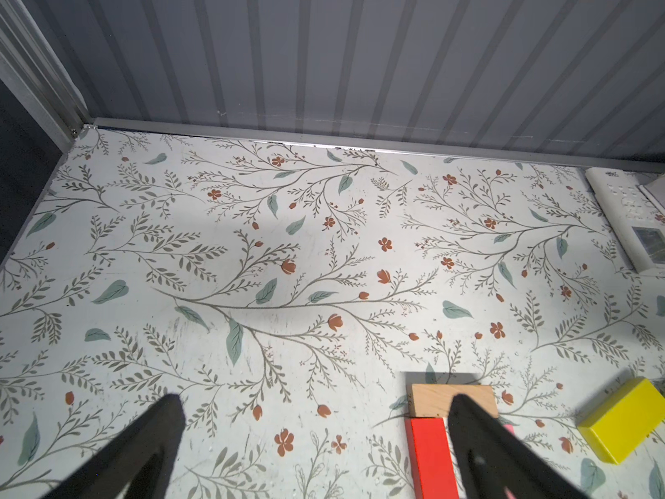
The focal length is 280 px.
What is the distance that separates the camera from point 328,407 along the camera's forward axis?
247mm

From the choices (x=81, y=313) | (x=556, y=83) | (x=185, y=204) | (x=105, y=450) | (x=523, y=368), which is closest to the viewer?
(x=105, y=450)

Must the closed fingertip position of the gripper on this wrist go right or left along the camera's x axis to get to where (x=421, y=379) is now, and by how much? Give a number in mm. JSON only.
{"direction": "right", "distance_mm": 89}

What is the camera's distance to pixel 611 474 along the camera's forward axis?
259 mm

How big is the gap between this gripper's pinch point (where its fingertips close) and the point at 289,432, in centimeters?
17.0

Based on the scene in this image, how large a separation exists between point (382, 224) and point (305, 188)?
105mm

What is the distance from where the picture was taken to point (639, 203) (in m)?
0.407

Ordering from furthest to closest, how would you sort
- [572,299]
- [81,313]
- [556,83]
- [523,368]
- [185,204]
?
[556,83], [572,299], [185,204], [523,368], [81,313]

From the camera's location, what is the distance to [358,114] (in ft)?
1.365

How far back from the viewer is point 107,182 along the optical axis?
1.036 feet

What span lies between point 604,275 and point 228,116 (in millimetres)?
529

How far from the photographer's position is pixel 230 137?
0.381 meters

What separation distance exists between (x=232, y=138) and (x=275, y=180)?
93mm

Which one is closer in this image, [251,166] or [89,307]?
[89,307]

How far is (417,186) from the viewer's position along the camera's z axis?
0.386 m

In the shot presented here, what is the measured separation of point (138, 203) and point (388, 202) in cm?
30.1

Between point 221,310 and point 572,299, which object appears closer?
point 221,310

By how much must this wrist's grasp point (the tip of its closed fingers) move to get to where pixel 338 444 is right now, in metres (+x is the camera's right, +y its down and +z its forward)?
(0.010, 0.103, 0.140)

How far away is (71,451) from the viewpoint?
0.203 meters

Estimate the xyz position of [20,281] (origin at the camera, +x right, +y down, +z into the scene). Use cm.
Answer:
(-30.3, 2.9, 25.1)

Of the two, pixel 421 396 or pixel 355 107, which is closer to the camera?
pixel 421 396

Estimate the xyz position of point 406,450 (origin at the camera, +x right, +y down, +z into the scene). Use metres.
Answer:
(0.062, 0.159, 0.242)

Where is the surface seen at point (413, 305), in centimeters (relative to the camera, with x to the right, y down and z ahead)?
(8.5, 5.5, 30.5)

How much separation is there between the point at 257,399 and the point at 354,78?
369 millimetres

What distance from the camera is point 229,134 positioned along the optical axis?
1.270 ft

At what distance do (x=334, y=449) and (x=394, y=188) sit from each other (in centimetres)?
28.4

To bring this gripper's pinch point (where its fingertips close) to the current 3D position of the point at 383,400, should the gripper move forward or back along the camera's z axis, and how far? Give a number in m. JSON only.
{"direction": "forward", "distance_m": 0.162}
